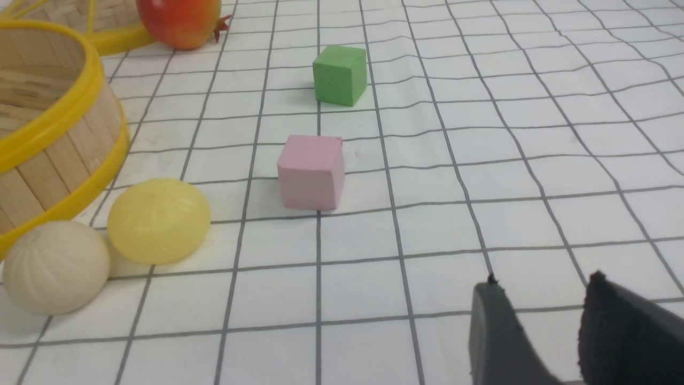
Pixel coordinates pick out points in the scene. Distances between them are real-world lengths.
Length of the straight line joining the point at (87, 64) and the point at (465, 163)? Roughly 265mm
Length of the straight line joining the point at (13, 97) and the point at (613, 323)? Roughly 434mm
Length of the straight line joining the point at (539, 110) and the point at (13, 332)? Roughly 370mm
